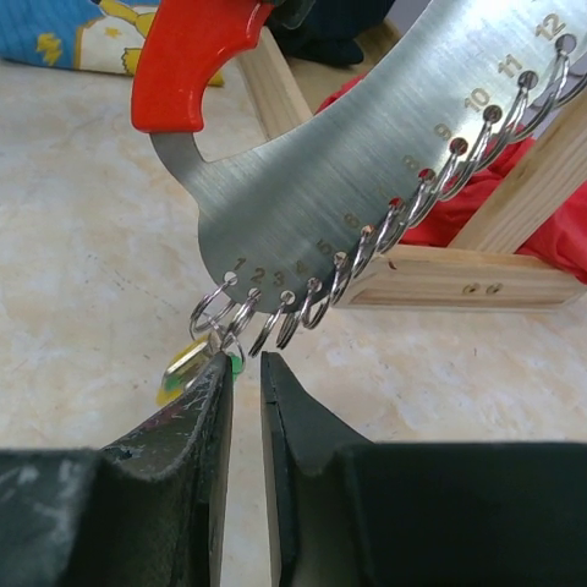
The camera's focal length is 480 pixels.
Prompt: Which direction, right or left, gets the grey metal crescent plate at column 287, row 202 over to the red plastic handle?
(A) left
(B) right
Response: (A) left

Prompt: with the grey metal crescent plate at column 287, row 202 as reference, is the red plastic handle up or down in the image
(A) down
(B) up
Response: (B) up

